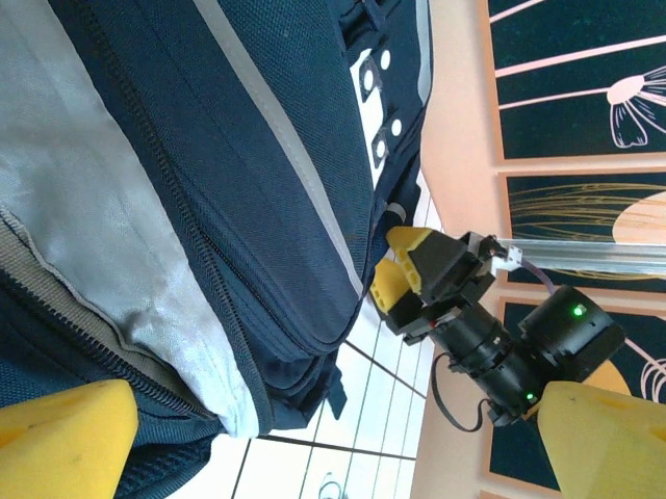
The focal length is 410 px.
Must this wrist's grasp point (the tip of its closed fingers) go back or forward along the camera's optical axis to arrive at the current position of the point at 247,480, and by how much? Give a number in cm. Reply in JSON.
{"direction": "forward", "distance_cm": 19.4}

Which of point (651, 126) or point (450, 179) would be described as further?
point (450, 179)

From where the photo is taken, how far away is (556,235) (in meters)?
0.770

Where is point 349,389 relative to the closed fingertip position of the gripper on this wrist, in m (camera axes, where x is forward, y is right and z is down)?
(0.341, 0.018, 0.111)

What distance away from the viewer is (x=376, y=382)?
50.2 centimetres

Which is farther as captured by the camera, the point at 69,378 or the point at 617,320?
the point at 617,320

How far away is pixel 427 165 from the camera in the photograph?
659 mm

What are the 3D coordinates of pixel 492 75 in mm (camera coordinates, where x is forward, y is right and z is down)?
(489, 194, -212)

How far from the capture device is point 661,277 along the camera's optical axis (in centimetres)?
72.2

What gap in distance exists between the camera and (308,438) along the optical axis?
1.190 ft

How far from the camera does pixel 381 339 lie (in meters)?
0.510

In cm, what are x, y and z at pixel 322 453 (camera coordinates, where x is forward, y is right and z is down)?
(38.7, -0.8, 19.1)

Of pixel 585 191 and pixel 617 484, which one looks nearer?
pixel 617 484

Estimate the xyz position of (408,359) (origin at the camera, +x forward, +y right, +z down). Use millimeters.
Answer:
(618, 116, 161)

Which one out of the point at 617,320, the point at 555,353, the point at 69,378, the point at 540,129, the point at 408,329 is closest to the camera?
the point at 69,378

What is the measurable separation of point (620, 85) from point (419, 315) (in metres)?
0.355

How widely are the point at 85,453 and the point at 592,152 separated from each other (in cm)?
65.7

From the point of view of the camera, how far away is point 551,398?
91mm

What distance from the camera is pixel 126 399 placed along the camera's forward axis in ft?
0.298

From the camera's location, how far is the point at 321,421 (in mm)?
381

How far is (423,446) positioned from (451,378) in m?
0.131

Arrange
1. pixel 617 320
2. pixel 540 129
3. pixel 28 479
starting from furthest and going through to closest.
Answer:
1. pixel 617 320
2. pixel 540 129
3. pixel 28 479

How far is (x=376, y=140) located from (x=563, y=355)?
0.239m

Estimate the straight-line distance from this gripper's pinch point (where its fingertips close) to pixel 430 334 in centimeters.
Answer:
31.6

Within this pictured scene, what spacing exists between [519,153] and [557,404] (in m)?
0.586

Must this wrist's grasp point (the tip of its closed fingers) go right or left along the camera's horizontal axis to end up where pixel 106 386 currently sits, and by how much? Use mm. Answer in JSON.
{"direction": "left", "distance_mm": 48}

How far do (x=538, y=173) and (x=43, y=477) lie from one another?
2.259 feet
